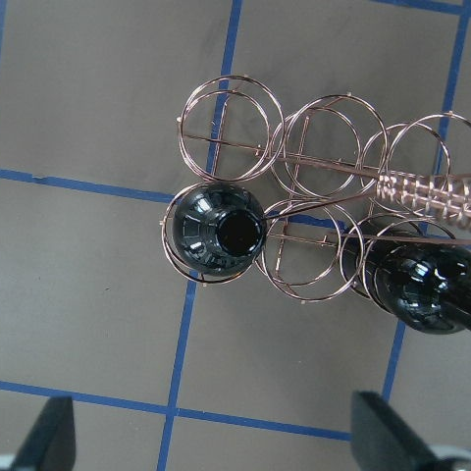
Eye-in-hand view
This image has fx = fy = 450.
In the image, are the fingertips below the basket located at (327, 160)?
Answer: Yep.
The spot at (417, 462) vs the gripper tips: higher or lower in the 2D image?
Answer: Lower.
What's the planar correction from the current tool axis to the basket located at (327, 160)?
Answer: Right 5.9 inches / up 4.3 inches.
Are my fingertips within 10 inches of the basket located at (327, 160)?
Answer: Nope.
